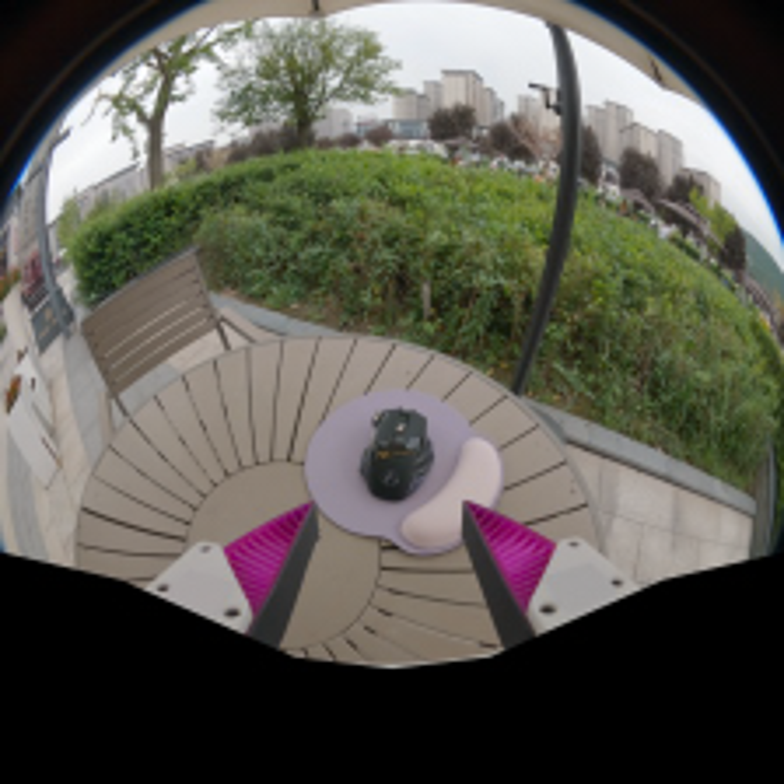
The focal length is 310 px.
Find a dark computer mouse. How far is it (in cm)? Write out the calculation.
Position in the image: (397, 460)
Endpoints: (365, 455), (432, 455)
Span in pixels = 432 − 365 = 67 px
Real span ≈ 8.1 cm
Distance from the camera = focal length × real span ÷ span in pixels = 310 × 8.1 ÷ 67 = 37.5 cm
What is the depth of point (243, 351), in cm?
54.6
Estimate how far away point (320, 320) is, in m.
2.020
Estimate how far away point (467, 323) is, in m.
1.582
